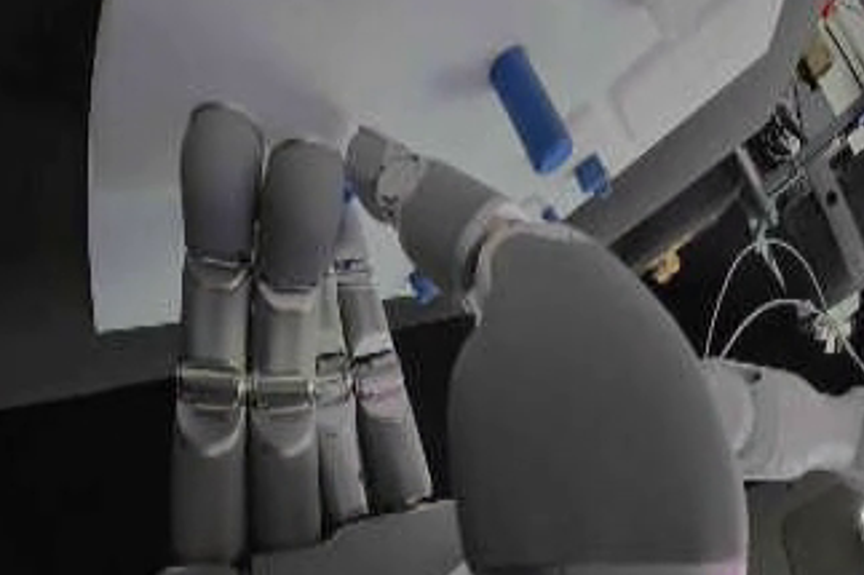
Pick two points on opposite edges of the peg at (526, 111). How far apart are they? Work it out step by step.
Actual span: about 1.7 cm
Opposite edges: (508, 121), (551, 99)
Span in the image = sqrt((551 - 508)^2 + (121 - 99)^2) = 48 px
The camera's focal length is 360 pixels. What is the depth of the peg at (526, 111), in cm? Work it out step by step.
Distance = focal length * actual span / span in the image = 360 * 1.7 / 48 = 12.8 cm
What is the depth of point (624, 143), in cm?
26.5
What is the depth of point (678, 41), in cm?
16.4
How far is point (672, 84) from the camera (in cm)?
20.8
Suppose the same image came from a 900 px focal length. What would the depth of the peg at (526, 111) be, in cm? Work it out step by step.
Distance = focal length * actual span / span in the image = 900 * 1.7 / 48 = 31.9 cm
